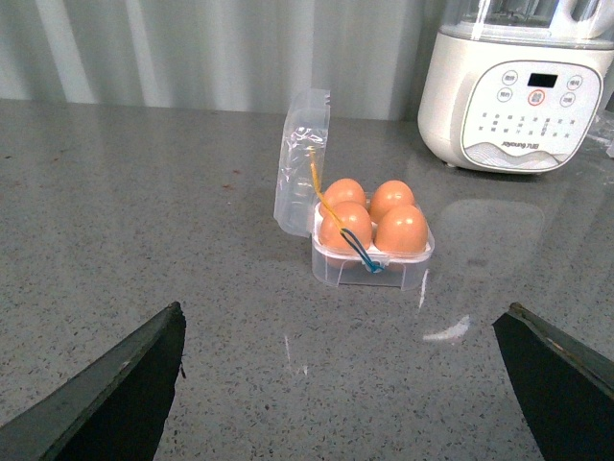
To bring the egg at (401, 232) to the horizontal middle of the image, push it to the left.
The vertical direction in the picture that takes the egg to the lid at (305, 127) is up.
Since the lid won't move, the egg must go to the left in the image to meet it.
